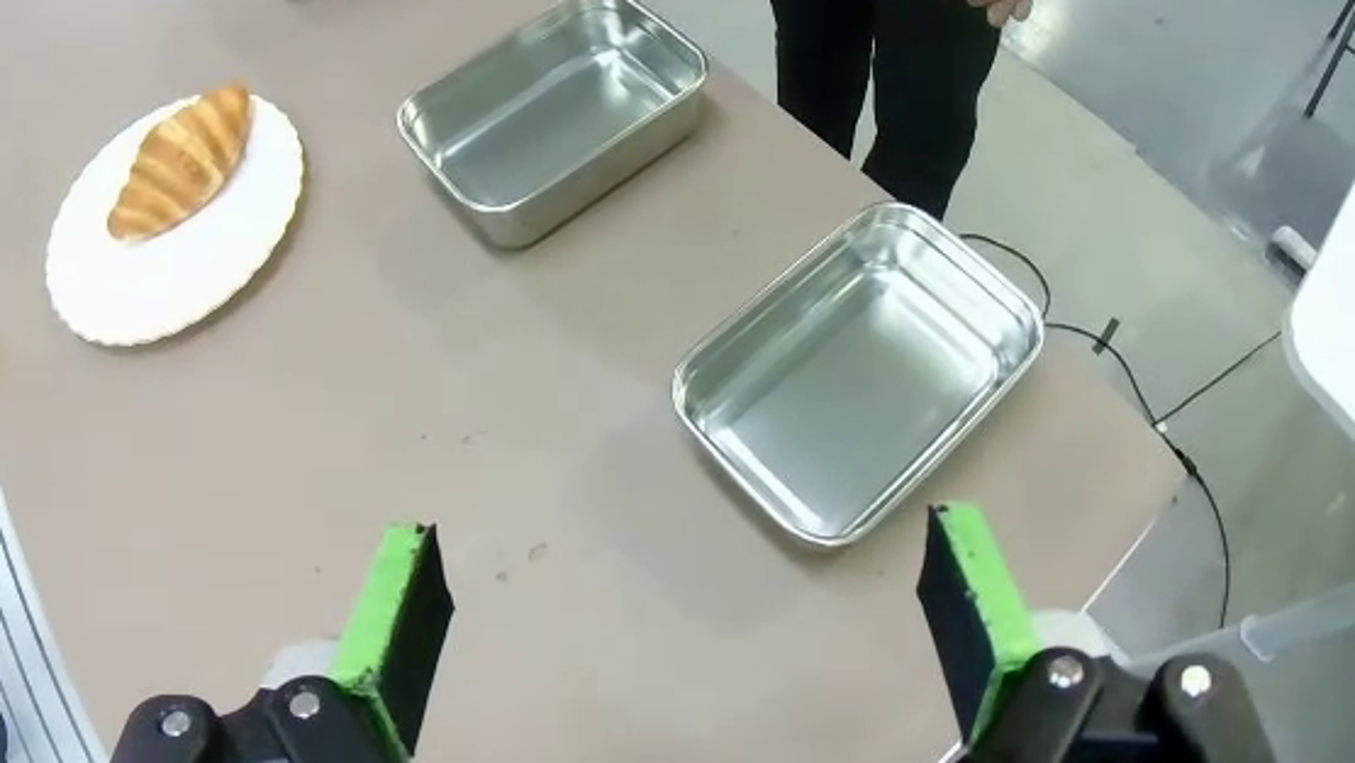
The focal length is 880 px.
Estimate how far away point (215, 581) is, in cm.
45.3
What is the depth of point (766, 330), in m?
0.482
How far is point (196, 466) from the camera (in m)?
0.490
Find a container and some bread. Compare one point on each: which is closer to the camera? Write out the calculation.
Container: at (827, 398), depth ≈ 48.5 cm
Bread: at (188, 154), depth ≈ 56.7 cm
Comparison: 48.5 < 56.7
Answer: container
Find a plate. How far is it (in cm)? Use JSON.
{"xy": [125, 293], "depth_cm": 55.3}
